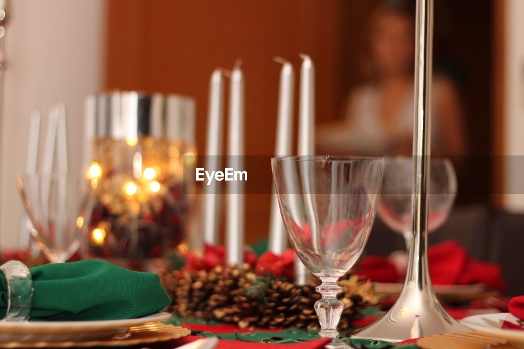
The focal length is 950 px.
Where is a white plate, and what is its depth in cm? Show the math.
Position in the image: (436, 287)
Opposite edges: (374, 287), (484, 289)
Span in the image = √((484 − 374)² + (289 − 287)²) = 110 px
True span ≈ 13.6 cm
Distance from the camera = focal length × true span / span in the image = 950 × 13.6 / 110 = 117.5 cm
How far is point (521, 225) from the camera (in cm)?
163.3
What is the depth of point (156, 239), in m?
1.31
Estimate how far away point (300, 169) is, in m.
0.83
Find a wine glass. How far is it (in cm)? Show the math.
Position in the image: (328, 219)
Opposite edges: (326, 156), (331, 345)
Span in the image = √((331 − 326)² + (345 − 156)²) = 189 px
True span ≈ 16.6 cm
Distance from the camera = focal length × true span / span in the image = 950 × 16.6 / 189 = 83.4 cm
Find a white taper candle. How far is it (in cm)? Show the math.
Position in the image: (306, 136)
Opposite edges: (299, 283), (308, 55)
Span in the image = √((308 − 299)² + (283 − 55)²) = 228 px
True span ≈ 24.6 cm
Distance from the camera = focal length × true span / span in the image = 950 × 24.6 / 228 = 102.5 cm
